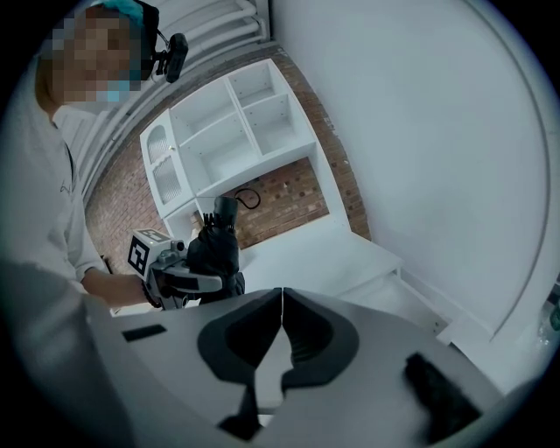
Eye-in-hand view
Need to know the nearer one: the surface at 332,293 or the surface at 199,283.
the surface at 199,283

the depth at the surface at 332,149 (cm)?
91 centimetres

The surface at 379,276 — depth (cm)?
32 centimetres

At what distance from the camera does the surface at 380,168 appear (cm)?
63 centimetres

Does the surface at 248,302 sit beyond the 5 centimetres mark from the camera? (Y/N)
Y

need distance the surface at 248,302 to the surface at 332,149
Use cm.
111 centimetres

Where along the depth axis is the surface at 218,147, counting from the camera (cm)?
82 centimetres

